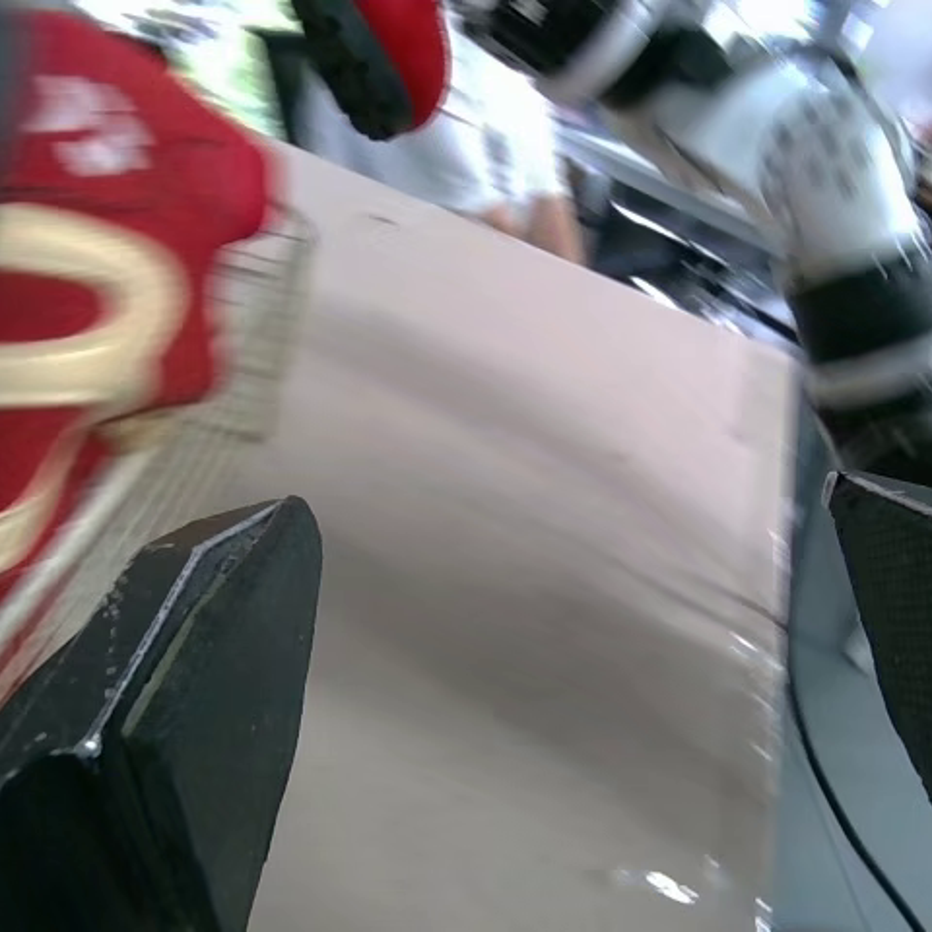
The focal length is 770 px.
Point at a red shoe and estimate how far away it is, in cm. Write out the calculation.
Location: (383, 68)
Opposite edges: (317, 69), (447, 69)
Apparent span = 447 - 317 = 130 px
Actual span ≈ 3.7 cm
Distance from the camera = focal length × actual span / apparent span = 770 × 3.7 / 130 = 21.9 cm
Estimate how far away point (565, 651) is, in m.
0.302
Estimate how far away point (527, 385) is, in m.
0.475
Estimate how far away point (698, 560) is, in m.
0.378
